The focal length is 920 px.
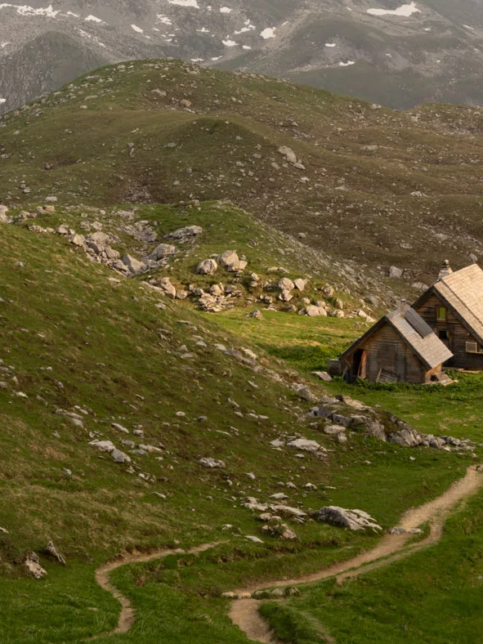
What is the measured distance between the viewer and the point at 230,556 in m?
41.2

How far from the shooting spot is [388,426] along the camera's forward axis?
201 feet

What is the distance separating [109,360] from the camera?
2180 inches

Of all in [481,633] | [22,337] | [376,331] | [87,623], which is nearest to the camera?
[87,623]

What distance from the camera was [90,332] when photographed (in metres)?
57.4

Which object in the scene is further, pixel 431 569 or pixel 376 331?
pixel 376 331

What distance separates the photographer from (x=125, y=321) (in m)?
61.0

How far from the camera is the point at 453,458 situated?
193ft

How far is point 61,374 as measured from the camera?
5112cm

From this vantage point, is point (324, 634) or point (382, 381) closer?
point (324, 634)

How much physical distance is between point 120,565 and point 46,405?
12.0 metres

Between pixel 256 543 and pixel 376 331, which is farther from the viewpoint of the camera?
pixel 376 331

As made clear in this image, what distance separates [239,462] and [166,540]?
11.2 meters

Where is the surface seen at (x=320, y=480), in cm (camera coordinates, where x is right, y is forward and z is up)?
(424, 5270, -837)

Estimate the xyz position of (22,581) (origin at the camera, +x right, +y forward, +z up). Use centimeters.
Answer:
(-782, 3437, -899)

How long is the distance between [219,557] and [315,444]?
16712 mm

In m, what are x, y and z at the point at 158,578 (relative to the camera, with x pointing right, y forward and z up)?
(-3.30, 37.78, -9.67)

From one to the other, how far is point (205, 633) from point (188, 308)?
1740 inches

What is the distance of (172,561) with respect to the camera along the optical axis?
39245mm

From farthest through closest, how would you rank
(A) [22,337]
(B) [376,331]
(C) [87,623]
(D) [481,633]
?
(B) [376,331]
(A) [22,337]
(D) [481,633]
(C) [87,623]

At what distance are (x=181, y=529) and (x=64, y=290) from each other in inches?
931

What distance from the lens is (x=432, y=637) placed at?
37144 millimetres

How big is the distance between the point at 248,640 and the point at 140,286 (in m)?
39.4
